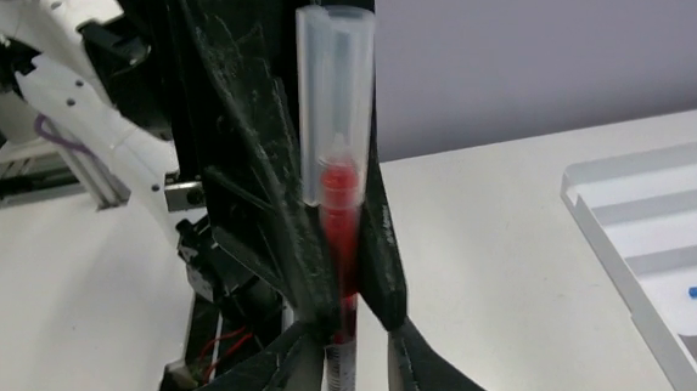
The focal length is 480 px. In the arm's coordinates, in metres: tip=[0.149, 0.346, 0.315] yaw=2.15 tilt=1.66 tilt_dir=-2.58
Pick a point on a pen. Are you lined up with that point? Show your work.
Pen: pixel (333, 34)
Going straight down, the gripper lands at: (354, 319)
Offset right in the picture ≈ 0.011 m, after correcting for the viewing angle (in raw pixels, the point is left of the landing spot)
Offset up in the picture ≈ -0.004 m
Picture right, in the arm's axes = (cos(yaw), sin(yaw)) = (cos(2.15), sin(2.15)) = (-0.547, 0.837)
Picture up, in the arm's axes = (-sin(yaw), cos(yaw)) = (-0.837, -0.547)
Move = offset right × picture right + offset up × picture up = 0.011 × (-0.547, 0.837) + (-0.004) × (-0.837, -0.547) = (-0.003, 0.011) m
Goal = tip + move = (0.149, 0.346) + (-0.003, 0.011) = (0.146, 0.357) m
Length of the move = √((-0.003)² + 0.011²) = 0.011 m
Lined up (within 0.02 m)? 0.011 < 0.02, so yes
